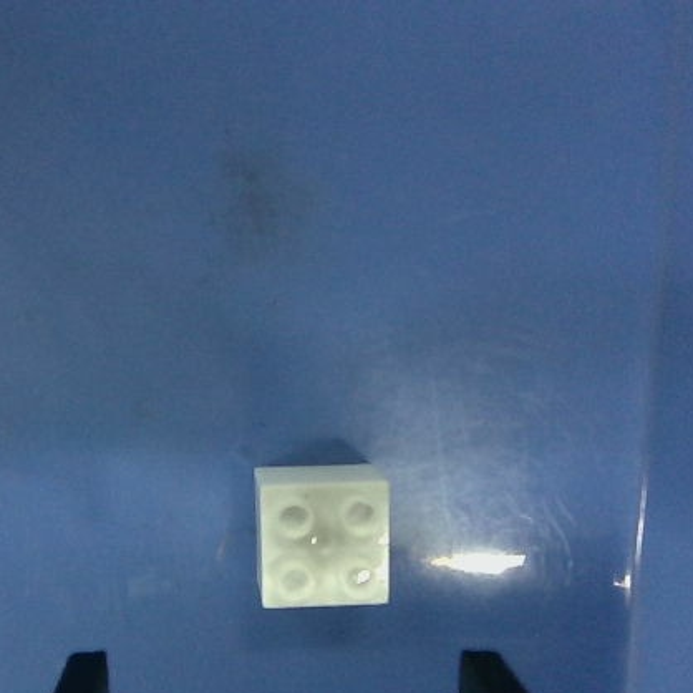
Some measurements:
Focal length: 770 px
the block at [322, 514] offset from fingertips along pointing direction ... 3.1 cm
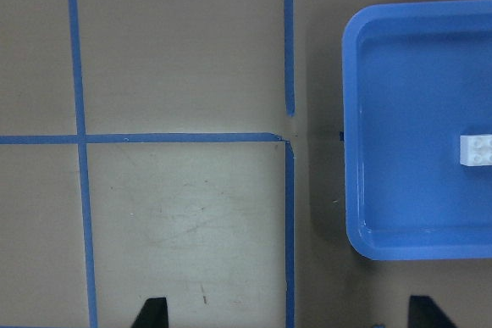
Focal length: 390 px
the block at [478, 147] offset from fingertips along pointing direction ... 25.7 cm
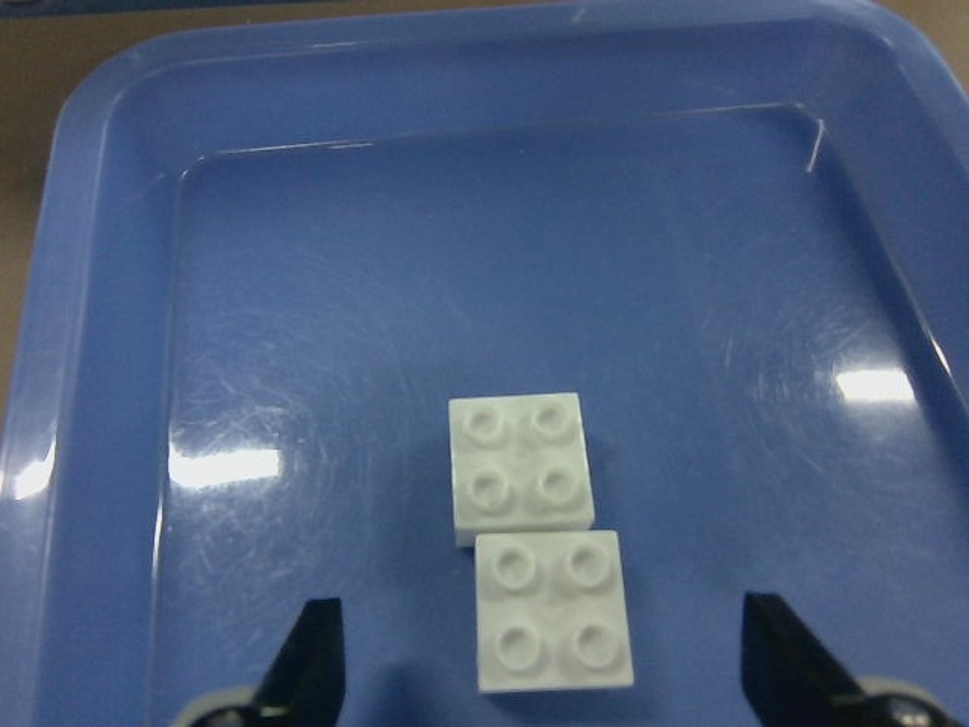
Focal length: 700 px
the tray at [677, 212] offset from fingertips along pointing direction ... 7.1 cm
